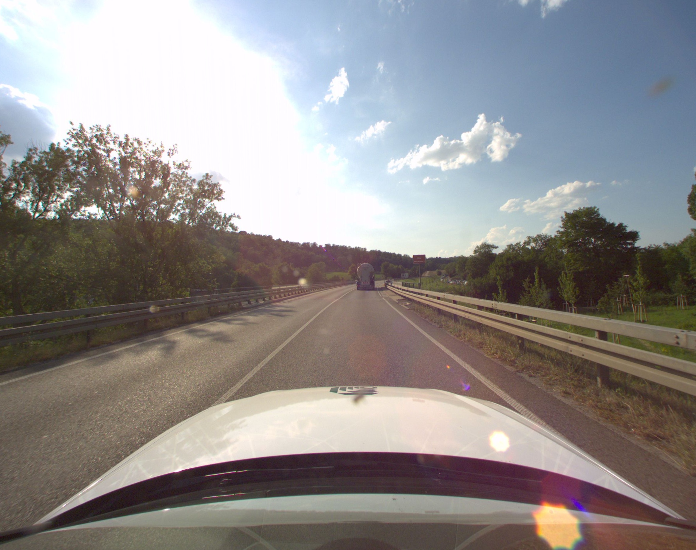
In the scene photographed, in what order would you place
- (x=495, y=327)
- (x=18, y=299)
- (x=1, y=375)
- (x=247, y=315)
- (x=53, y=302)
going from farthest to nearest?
(x=18, y=299) > (x=53, y=302) > (x=247, y=315) > (x=495, y=327) > (x=1, y=375)

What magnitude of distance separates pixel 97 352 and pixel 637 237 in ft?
224

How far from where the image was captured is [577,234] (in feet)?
163

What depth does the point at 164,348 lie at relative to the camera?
653 cm

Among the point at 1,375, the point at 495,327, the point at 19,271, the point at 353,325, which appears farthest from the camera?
the point at 19,271

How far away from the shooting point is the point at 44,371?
4914mm

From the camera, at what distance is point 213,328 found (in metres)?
9.20

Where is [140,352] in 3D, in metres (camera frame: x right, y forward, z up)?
(-4.43, 6.17, -1.63)

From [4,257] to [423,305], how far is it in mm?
37218

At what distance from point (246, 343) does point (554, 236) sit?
64326mm

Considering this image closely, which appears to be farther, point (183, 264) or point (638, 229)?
point (638, 229)

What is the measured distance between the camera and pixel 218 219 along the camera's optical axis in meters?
34.2

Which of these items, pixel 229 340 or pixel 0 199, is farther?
pixel 0 199

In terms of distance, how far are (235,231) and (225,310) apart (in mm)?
24730

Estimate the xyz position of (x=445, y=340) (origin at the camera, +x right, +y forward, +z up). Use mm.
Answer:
(2360, 7001, -1573)

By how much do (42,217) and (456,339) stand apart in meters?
40.5

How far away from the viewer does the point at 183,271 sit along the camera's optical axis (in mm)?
36140

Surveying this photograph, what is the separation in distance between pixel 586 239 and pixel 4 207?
75.6m

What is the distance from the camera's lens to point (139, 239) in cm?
3103

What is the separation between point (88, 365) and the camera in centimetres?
532

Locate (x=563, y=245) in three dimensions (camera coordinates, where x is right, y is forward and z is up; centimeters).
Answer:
(3911, 5243, 526)

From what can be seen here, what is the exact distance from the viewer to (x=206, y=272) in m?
37.0
